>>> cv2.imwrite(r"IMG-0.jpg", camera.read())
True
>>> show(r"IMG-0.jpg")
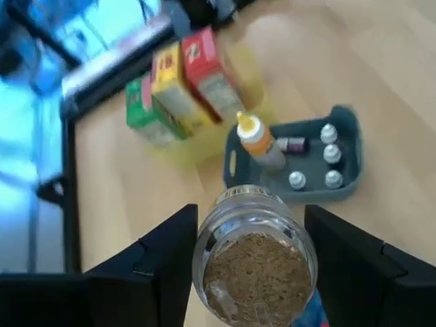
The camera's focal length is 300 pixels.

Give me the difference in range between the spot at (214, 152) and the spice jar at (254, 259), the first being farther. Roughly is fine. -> 361 mm
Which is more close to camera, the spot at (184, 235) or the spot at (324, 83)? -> the spot at (184, 235)
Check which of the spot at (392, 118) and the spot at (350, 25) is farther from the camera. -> the spot at (350, 25)
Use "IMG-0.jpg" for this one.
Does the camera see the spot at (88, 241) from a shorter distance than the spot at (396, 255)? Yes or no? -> no
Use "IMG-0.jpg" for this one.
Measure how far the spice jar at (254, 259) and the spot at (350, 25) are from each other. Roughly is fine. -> 468 mm
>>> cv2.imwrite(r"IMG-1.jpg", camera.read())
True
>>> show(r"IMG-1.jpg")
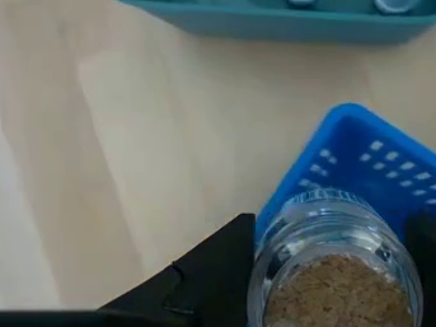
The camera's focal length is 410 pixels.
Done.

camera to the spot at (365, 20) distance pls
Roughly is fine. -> 138 mm
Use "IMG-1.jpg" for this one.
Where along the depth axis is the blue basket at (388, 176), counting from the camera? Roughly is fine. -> 160 mm
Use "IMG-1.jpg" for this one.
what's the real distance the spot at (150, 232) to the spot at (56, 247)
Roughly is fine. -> 53 mm
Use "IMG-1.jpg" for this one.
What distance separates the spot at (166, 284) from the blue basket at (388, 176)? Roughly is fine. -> 120 mm
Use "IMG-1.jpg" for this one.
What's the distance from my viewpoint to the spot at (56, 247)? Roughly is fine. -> 234 mm
